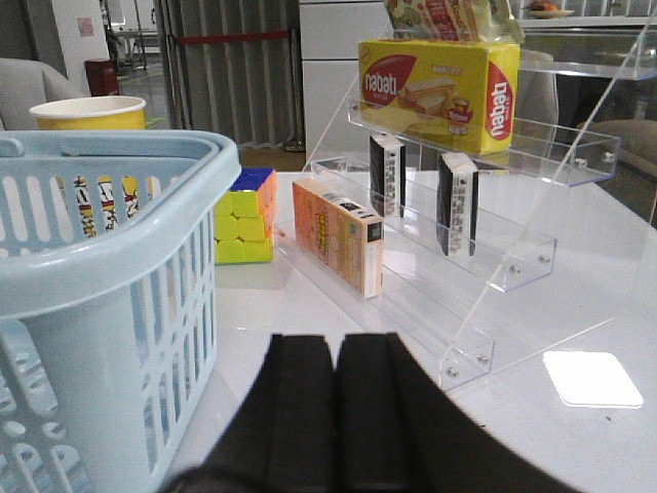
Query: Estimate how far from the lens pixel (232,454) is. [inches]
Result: About 2.9 in.
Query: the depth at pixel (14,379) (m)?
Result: About 0.219 m.
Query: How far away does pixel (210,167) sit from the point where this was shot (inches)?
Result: About 11.5 in.
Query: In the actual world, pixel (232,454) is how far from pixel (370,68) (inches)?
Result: About 20.9 in.
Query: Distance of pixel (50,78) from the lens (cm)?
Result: About 164.5 cm.
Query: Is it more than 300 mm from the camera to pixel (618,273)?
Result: Yes.
